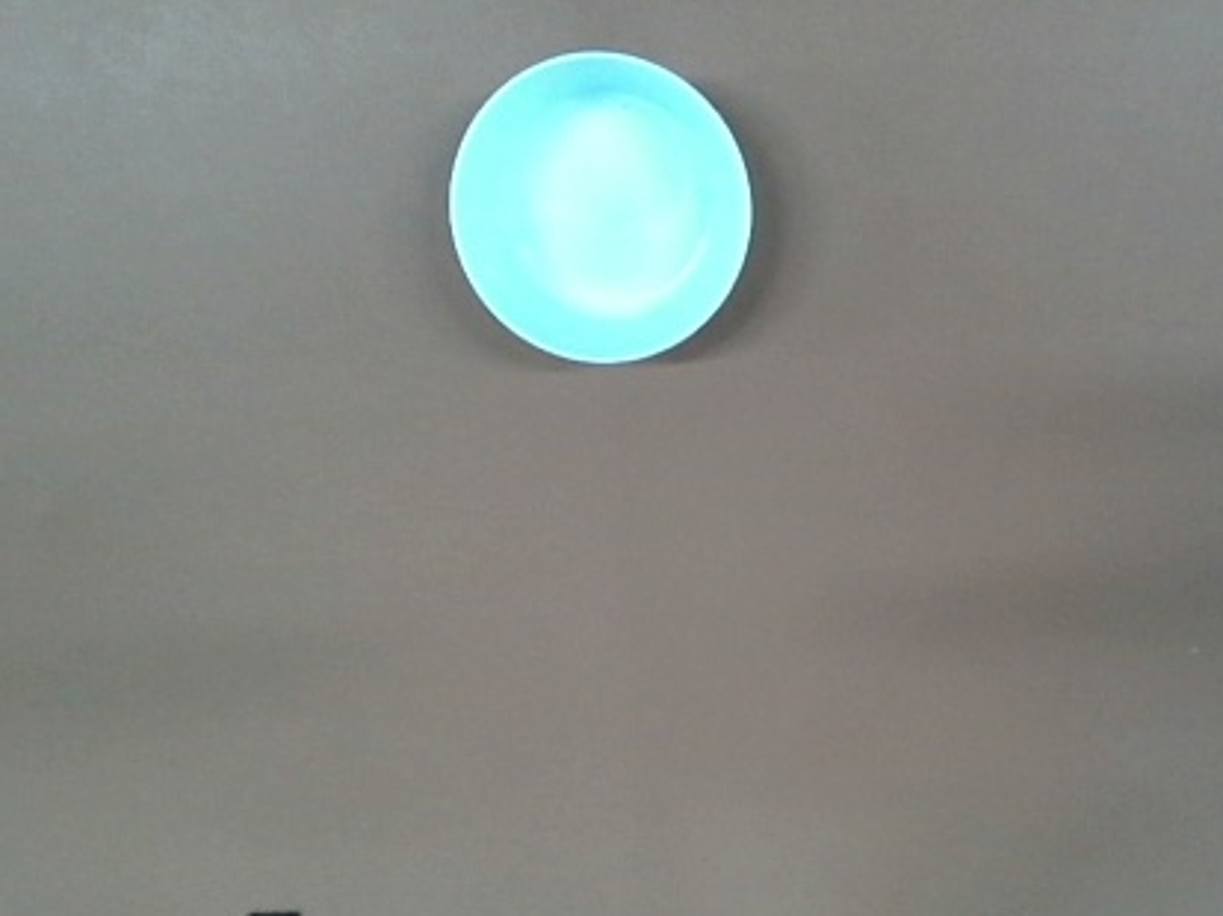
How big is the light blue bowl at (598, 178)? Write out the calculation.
Physical span: about 12.5 cm
Opposite edges: (601, 51), (601, 361)
Span in pixels = 361 - 51 = 310 px
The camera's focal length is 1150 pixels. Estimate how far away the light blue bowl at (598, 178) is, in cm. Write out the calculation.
Depth = focal length * physical span / span in pixels = 1150 * 12.5 / 310 = 46.4 cm
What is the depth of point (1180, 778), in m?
0.585
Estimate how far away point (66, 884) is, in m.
0.613
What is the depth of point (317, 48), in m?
0.480
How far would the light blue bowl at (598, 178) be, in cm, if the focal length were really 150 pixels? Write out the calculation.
Depth = focal length * physical span / span in pixels = 150 * 12.5 / 310 = 6.0 cm
